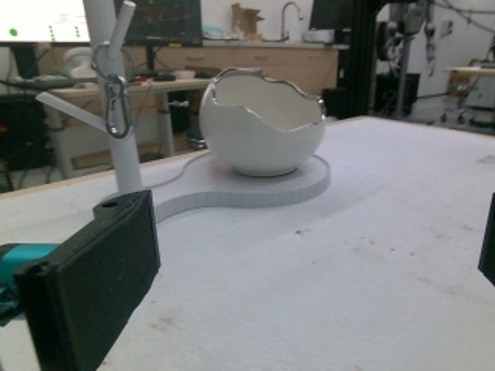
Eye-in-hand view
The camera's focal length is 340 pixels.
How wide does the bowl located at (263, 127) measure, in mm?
The real width of the bowl located at (263, 127) is roughly 124 mm.
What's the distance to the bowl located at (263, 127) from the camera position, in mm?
The z-distance from the camera to the bowl located at (263, 127) is 312 mm.
